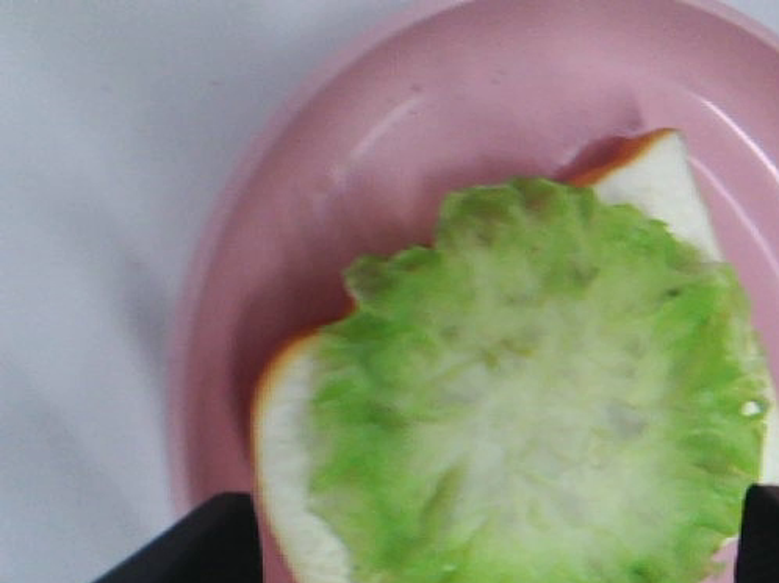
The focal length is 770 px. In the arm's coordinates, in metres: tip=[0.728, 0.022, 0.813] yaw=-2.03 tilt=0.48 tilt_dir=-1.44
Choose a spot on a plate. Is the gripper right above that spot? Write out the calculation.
Plate: at (474, 92)
Going straight down, the gripper lands at: (398, 461)
Gap right in the picture ≈ 0.024 m
Gap up in the picture ≈ 0.084 m
Picture right, in the arm's axes = (cos(yaw), sin(yaw)) = (cos(-2.03), sin(-2.03)) = (-0.443, -0.896)
Picture up, in the arm's axes = (-sin(yaw), cos(yaw)) = (0.896, -0.443)
Move = gap right · picture right + gap up · picture up = 0.024 · (-0.443, -0.896) + 0.084 · (0.896, -0.443) = (0.065, -0.059) m
Target = tip + move = (0.728, 0.022) + (0.065, -0.059) = (0.793, -0.037) m
Distance to move = √(0.065² + (-0.059)²) = 0.088 m
Lined up (within 0.02 m)? 0.088 ≥ 0.02, so no
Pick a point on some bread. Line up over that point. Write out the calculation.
Bread: at (648, 175)
Going straight down, the gripper lands at: (398, 461)
Gap right in the picture ≈ 0.062 m
Gap up in the picture ≈ 0.065 m
Picture right, in the arm's axes = (cos(yaw), sin(yaw)) = (cos(-2.03), sin(-2.03)) = (-0.443, -0.896)
Picture up, in the arm's axes = (-sin(yaw), cos(yaw)) = (0.896, -0.443)
Move = gap right · picture right + gap up · picture up = 0.062 · (-0.443, -0.896) + 0.065 · (0.896, -0.443) = (0.031, -0.084) m
Target = tip + move = (0.728, 0.022) + (0.031, -0.084) = (0.759, -0.062) m
Distance to move = √(0.031² + (-0.084)²) = 0.090 m
Lined up before the move (within 0.02 m)? 0.090 ≥ 0.02, so no
